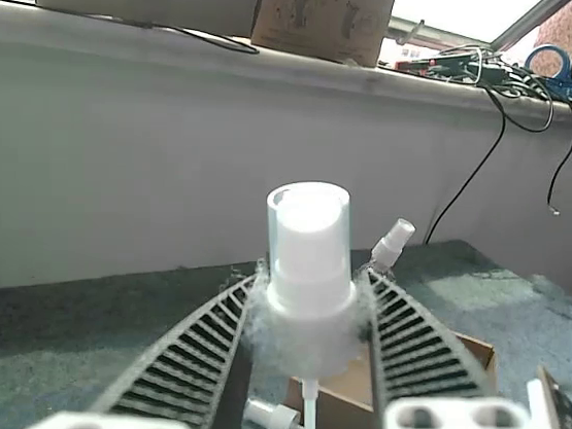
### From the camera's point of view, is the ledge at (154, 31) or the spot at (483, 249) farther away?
spot at (483, 249)

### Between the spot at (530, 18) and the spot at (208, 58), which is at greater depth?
spot at (530, 18)

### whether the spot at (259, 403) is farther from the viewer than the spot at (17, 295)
Nope.

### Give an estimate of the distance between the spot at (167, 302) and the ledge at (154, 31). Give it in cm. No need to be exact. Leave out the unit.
28

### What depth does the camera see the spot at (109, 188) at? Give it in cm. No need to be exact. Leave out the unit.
50

